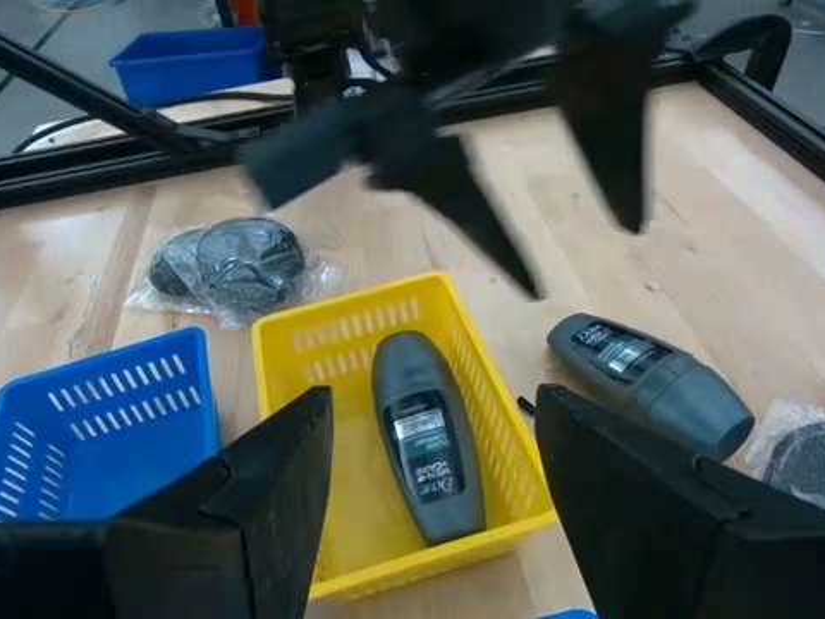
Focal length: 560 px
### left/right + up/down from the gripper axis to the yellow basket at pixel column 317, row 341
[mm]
47 mm to the left, then 71 mm down.

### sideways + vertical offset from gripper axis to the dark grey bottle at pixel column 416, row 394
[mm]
7 mm to the right, then 81 mm down.

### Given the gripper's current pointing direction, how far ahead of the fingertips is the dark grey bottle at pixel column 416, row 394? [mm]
Roughly 153 mm.

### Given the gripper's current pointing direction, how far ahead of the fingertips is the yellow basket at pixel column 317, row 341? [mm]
Roughly 198 mm.

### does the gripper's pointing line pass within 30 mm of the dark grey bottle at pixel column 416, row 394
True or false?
False.

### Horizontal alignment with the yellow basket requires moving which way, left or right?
Left.

